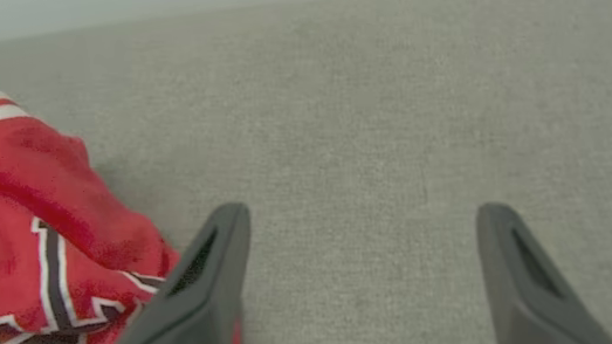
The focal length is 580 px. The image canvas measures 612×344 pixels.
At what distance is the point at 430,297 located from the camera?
22.8cm

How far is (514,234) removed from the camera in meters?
0.094

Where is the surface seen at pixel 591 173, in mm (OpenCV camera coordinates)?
(133, 1, 256)

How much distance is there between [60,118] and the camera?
0.379m

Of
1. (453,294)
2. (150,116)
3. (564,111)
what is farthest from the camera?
(150,116)

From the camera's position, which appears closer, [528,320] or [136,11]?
[528,320]

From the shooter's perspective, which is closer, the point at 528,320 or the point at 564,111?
the point at 528,320

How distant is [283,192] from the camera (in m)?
0.286

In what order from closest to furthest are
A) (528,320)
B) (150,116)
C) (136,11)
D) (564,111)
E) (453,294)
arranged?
(528,320), (453,294), (564,111), (150,116), (136,11)

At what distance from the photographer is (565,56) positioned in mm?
326

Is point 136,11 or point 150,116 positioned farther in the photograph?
point 136,11

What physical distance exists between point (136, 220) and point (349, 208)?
9.5 centimetres

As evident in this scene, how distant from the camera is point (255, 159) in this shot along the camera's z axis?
308 millimetres

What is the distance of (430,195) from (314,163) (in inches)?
2.55

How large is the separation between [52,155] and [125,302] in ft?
0.259

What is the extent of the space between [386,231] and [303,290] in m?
0.046

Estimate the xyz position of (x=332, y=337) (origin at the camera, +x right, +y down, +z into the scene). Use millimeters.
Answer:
(11, 66, 226)

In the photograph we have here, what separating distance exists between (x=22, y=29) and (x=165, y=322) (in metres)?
0.732

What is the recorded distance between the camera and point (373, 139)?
0.986 feet

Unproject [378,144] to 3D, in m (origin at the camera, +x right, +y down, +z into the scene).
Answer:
(0.038, -0.015, 0.297)

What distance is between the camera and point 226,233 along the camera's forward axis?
0.099 meters

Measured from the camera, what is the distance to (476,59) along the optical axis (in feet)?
1.114
